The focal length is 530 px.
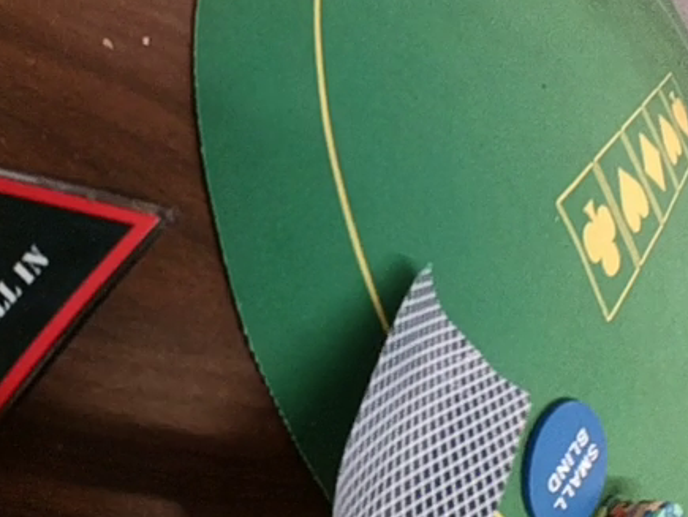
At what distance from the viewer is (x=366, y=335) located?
13.4 cm

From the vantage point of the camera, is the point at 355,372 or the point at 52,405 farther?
the point at 355,372

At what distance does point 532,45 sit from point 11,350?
0.721 feet

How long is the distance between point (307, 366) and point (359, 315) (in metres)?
0.020

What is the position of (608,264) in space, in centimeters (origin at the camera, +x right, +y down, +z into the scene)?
(11.0, 0.2, 20.4)

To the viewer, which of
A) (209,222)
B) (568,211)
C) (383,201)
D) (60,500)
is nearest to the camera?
(60,500)

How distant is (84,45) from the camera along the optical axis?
0.112m

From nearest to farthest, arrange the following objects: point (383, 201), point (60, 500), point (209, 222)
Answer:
1. point (60, 500)
2. point (209, 222)
3. point (383, 201)

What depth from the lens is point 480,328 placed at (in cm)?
15.6

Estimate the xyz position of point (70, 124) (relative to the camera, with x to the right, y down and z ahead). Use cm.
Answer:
(-6.2, -3.1, 10.7)

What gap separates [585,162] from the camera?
211mm

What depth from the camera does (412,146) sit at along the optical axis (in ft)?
0.513

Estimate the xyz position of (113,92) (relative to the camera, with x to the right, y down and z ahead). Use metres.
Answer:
(-0.054, -0.040, 0.114)

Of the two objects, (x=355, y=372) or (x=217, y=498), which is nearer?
(x=217, y=498)

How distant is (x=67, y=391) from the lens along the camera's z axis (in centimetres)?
9.6

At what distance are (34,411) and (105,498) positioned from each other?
0.92 inches

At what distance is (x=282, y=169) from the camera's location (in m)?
0.131

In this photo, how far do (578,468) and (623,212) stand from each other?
120mm

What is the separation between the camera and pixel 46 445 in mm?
91

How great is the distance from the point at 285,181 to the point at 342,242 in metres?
0.021

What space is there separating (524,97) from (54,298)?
179mm

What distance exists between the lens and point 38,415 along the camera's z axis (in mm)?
91

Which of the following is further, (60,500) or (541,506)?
(541,506)
